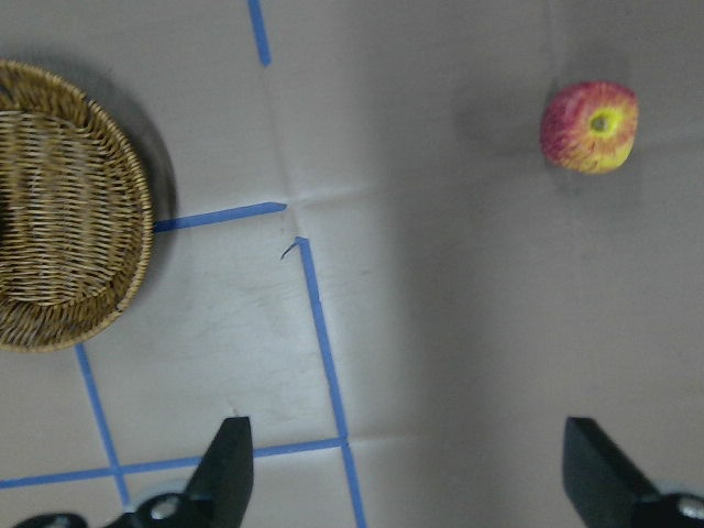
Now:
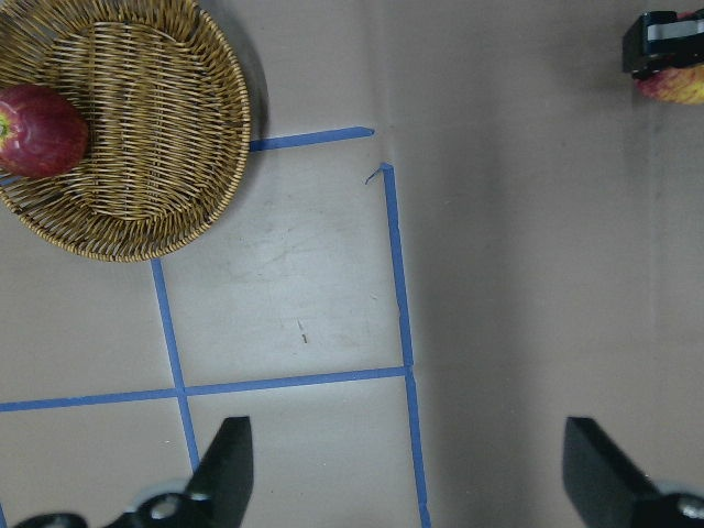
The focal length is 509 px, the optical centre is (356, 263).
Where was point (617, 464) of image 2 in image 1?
on the gripper
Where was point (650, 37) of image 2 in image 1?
moved
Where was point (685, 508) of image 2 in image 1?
on the gripper
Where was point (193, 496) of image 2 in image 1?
on the gripper
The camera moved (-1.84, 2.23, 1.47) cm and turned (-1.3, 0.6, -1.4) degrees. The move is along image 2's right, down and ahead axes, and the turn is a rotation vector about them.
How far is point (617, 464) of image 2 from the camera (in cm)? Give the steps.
In image 1: it moves with the camera, so can't triangulate
Depth by eye: about 11.7 cm
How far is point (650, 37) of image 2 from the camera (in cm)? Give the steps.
In image 1: it moved, so can't triangulate
Depth by eye: about 32.8 cm
